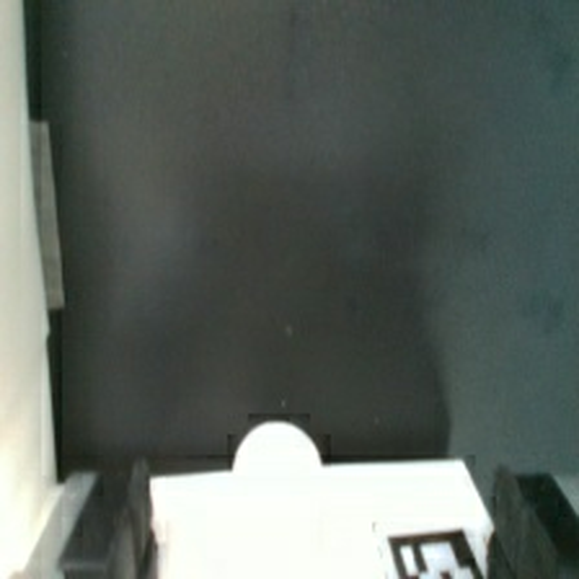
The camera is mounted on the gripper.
camera range to the spot at pixel x=502, y=117 = 4.0 in
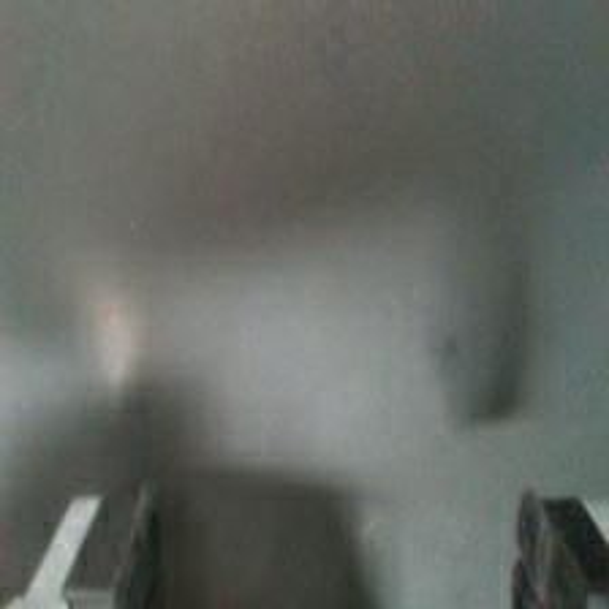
camera range to the spot at pixel x=207, y=183 = 3.3 in
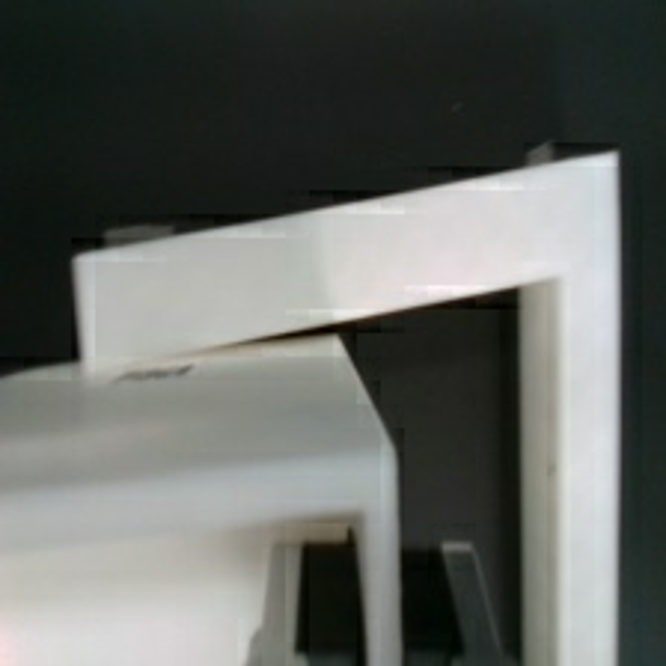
camera range to the spot at pixel x=81, y=31 = 6.5 in
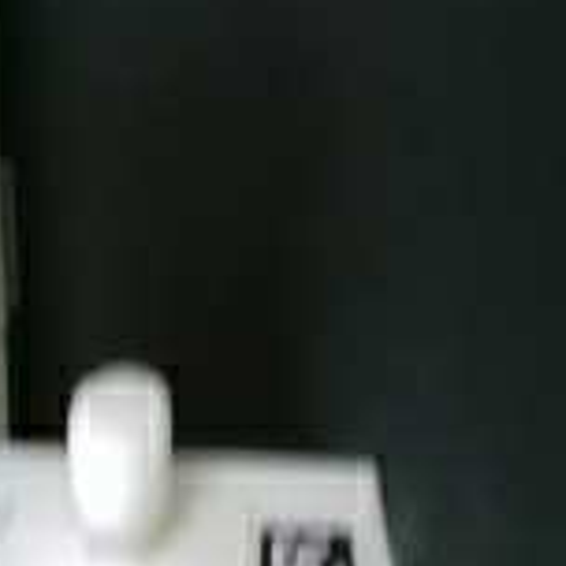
camera range to the spot at pixel x=292, y=325 = 7.5 in
